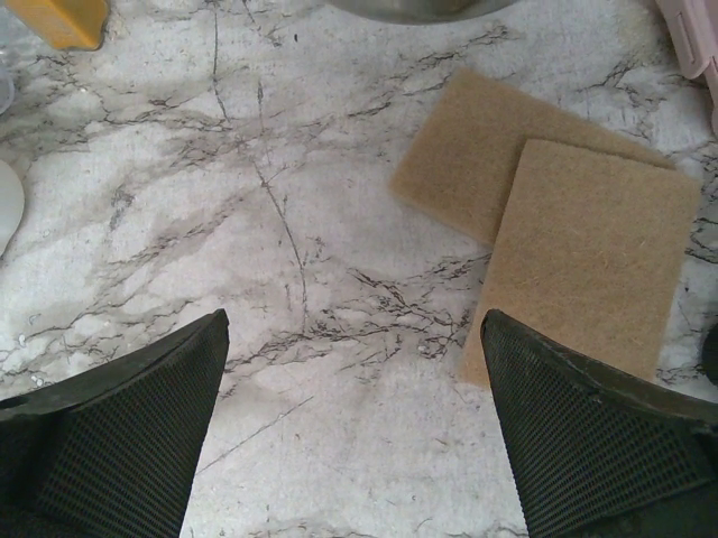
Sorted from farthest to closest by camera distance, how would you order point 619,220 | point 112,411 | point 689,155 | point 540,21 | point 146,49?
point 146,49 → point 540,21 → point 689,155 → point 619,220 → point 112,411

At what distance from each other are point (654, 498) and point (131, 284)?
0.30 metres

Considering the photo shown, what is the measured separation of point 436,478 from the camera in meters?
0.25

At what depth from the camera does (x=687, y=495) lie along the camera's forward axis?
0.197ft

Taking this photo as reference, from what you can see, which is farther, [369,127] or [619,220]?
[369,127]

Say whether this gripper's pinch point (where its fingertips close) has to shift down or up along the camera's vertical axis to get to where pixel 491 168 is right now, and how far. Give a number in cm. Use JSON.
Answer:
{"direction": "up", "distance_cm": 8.1}

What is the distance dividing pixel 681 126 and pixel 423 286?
7.50 inches

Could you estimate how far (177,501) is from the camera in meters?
0.11

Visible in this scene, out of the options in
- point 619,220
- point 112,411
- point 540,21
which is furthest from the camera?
point 540,21

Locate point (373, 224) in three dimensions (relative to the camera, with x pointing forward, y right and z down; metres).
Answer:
(0.282, 0.007, -0.030)

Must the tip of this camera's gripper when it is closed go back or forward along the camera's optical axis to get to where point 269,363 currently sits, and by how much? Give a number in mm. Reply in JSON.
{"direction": "forward", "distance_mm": 122}

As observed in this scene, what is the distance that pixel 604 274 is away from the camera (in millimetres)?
242

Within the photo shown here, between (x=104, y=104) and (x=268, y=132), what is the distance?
13.3 centimetres

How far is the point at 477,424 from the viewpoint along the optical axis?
250mm

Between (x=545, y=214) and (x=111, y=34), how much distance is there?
0.35 m

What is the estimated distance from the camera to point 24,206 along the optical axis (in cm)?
31.3

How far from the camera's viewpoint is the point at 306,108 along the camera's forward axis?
1.000 ft

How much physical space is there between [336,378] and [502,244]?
0.409 feet

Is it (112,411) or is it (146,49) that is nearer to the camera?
(112,411)

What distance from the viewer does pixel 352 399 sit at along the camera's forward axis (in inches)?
10.27

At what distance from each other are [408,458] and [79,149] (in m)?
0.31

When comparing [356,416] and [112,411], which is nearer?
[112,411]

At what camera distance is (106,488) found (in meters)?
0.08

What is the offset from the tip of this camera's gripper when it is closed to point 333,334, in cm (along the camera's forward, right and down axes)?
(12.1, -1.1, 2.1)

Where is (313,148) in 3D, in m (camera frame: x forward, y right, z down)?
(0.298, -0.032, -0.083)

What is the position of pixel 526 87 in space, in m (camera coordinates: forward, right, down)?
(0.289, 0.109, -0.121)

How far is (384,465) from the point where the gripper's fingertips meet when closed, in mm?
140
